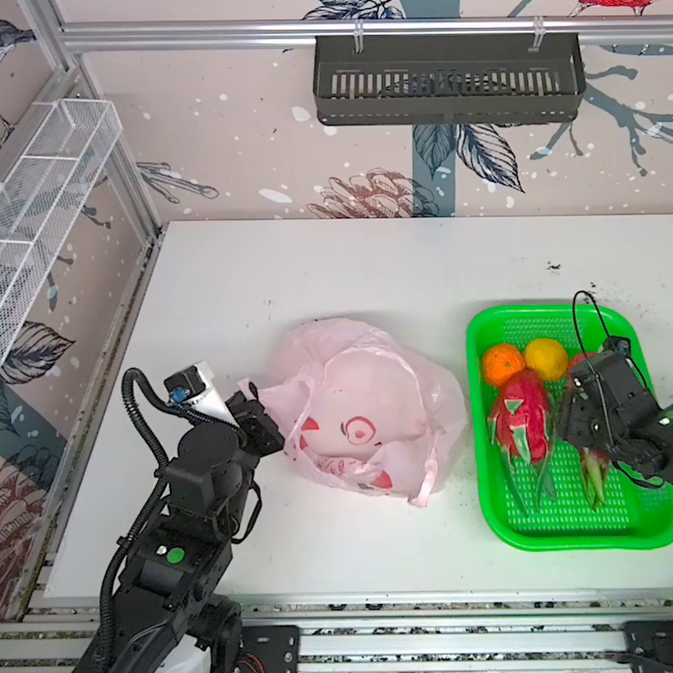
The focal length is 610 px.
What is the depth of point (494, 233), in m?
1.24
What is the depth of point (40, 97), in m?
0.93
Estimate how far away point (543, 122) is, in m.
1.15
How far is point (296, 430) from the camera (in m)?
0.76
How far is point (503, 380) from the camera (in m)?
0.94
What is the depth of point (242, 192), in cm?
124.1
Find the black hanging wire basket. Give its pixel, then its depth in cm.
(535, 76), 97.4 cm
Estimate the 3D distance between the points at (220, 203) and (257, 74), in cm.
32.0
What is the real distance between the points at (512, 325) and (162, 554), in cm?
61.3
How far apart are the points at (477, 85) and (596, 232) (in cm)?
39.0
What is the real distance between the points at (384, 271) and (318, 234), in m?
0.19
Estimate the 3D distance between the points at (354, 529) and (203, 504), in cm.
33.4
